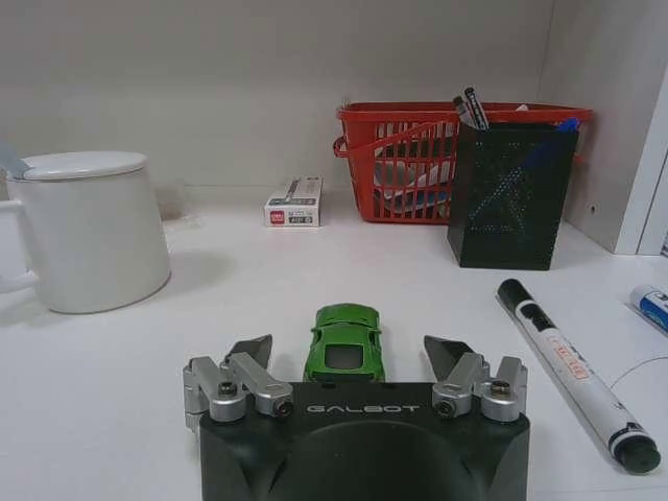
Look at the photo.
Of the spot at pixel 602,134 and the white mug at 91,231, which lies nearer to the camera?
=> white mug at 91,231
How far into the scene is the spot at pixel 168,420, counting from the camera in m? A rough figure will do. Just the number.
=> 0.19
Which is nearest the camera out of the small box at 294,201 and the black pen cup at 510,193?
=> black pen cup
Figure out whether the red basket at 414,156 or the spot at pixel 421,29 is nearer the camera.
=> red basket at 414,156
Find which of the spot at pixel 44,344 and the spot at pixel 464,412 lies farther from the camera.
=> spot at pixel 44,344
